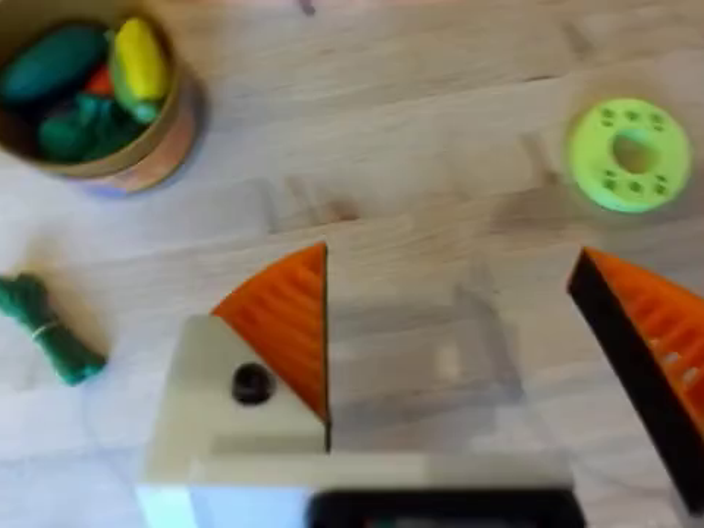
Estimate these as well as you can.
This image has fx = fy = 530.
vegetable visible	yes
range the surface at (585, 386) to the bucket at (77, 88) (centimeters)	45
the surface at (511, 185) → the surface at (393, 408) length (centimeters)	21
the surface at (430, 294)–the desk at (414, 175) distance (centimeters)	10
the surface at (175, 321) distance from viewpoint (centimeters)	41
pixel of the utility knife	not in view
